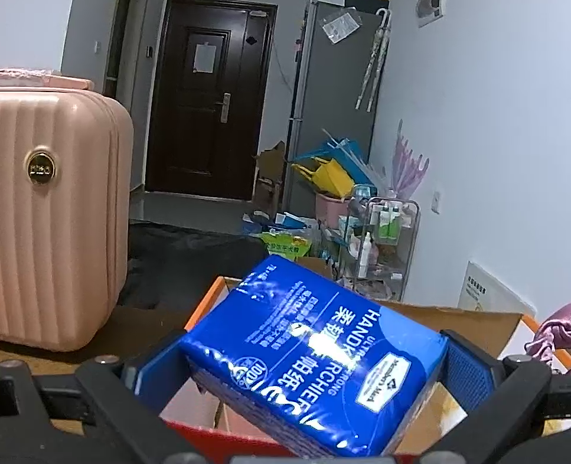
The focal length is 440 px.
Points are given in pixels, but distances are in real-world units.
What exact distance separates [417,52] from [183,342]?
7.705ft

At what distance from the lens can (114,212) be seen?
39.3 cm

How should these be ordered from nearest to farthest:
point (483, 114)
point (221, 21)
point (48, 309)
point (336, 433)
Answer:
point (336, 433) < point (48, 309) < point (483, 114) < point (221, 21)

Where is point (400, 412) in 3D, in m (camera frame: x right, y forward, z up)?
(0.030, 0.109, -0.049)

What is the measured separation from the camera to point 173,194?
15.363ft

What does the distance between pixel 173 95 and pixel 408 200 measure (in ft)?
10.341

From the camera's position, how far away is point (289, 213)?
9.832 feet

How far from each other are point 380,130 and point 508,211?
159.5 cm

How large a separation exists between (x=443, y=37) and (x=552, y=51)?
0.892 m

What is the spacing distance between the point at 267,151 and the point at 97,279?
411.7cm

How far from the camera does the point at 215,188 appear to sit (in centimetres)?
471.7

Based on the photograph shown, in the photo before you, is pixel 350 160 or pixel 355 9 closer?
pixel 350 160

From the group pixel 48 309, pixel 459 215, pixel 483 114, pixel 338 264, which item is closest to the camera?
pixel 48 309

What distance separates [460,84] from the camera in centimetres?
163.1

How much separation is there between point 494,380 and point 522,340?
14.47 inches

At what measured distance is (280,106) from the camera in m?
4.516

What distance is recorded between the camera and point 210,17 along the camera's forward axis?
13.732ft

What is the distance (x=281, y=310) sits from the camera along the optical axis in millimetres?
135

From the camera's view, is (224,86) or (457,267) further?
(224,86)

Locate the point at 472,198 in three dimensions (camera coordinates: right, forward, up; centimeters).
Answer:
(66.3, 147.1, 12.1)

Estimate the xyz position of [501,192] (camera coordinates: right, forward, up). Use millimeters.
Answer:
(682, 1279, 124)

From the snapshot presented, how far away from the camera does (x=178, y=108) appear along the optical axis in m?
4.429

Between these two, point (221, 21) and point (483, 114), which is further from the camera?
point (221, 21)
